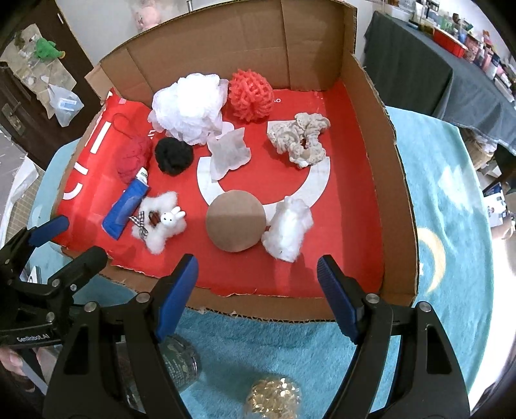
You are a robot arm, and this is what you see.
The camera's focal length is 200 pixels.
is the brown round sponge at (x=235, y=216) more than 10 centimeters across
no

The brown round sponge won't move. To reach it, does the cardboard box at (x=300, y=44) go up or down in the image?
down

